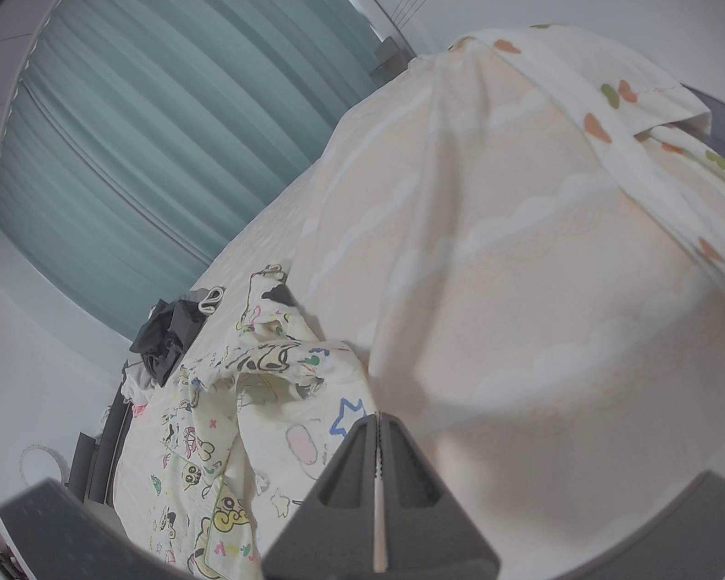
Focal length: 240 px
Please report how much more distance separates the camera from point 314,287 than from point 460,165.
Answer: about 66 millimeters
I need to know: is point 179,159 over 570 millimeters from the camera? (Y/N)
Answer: Y
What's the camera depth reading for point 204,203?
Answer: about 1327 millimeters
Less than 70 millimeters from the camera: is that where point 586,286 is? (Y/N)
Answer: N
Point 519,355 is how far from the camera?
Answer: about 91 millimeters
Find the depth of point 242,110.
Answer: about 1037 millimeters
